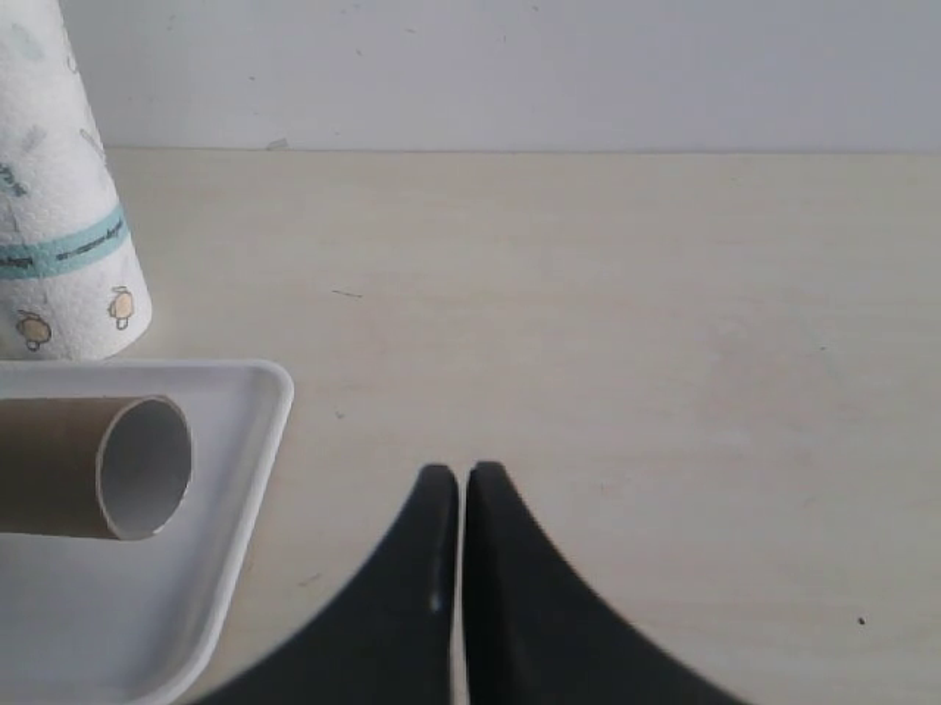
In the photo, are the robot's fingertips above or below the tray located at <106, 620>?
above
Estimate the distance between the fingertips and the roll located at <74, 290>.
around 35 cm
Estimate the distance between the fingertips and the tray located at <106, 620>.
around 24 cm
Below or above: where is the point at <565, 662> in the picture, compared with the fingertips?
below
